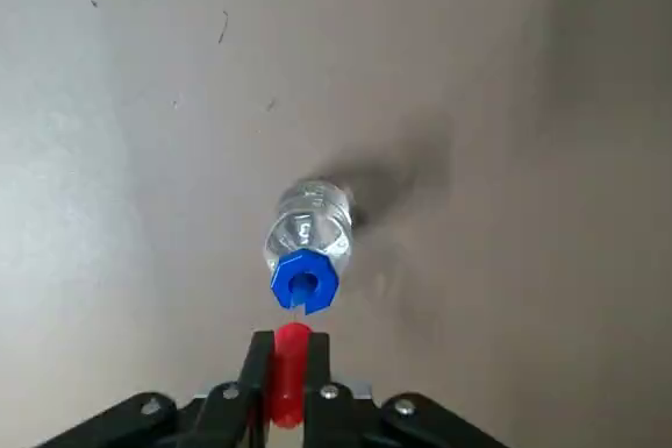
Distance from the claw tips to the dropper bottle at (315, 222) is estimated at 13cm.
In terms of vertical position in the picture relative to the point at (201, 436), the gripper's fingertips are further up.
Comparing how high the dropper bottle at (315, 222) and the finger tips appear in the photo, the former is higher.
